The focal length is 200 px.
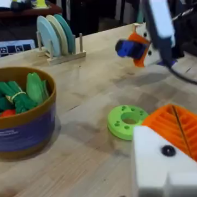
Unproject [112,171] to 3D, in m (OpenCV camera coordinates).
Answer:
(0.023, 0.118, 0.321)

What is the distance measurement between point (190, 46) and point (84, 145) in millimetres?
596

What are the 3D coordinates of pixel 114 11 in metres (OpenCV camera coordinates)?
(0.219, -1.162, 2.661)

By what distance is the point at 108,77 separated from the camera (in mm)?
561

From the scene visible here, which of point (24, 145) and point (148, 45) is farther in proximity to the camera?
point (148, 45)

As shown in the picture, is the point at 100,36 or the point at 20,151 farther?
the point at 100,36

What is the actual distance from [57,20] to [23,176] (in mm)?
427

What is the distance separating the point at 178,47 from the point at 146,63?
3.04 inches

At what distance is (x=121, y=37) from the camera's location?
83.4 centimetres

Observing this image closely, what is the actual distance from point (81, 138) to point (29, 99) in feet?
0.383

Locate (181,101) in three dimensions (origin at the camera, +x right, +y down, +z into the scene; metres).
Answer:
(0.211, 0.009, 0.482)

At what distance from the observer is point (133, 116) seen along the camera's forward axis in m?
0.410

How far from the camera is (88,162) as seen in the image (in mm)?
334

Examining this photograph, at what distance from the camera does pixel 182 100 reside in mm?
487

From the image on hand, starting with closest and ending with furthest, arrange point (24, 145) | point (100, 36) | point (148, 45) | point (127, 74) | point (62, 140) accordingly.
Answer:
point (24, 145) → point (62, 140) → point (148, 45) → point (127, 74) → point (100, 36)

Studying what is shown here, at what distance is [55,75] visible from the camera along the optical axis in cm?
55.7

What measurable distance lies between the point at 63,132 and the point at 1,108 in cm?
11.2

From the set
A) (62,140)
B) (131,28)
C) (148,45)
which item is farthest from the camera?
(131,28)

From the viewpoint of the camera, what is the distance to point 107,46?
74.6 cm

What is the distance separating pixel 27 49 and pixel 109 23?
130.7 centimetres

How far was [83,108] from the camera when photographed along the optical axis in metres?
0.449

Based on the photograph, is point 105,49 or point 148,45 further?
point 105,49

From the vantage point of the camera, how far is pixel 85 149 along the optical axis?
35.6 centimetres
